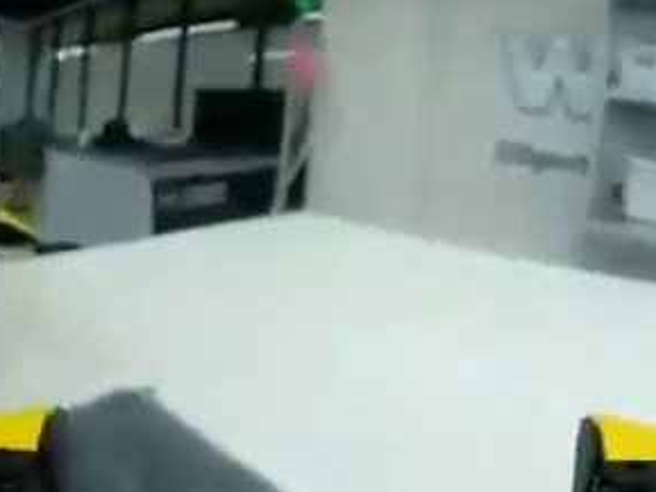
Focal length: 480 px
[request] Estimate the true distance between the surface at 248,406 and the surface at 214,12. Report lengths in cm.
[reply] Best guess: 448.1 cm.
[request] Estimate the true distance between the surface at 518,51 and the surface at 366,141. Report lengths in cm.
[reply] Best guess: 108.0 cm.
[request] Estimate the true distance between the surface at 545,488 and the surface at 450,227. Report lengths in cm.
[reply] Best guess: 268.0 cm.
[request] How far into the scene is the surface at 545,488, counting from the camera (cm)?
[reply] 30.7 cm, roughly.
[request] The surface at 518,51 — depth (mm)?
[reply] About 2484 mm.
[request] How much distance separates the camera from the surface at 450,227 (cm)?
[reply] That's 290.5 cm.
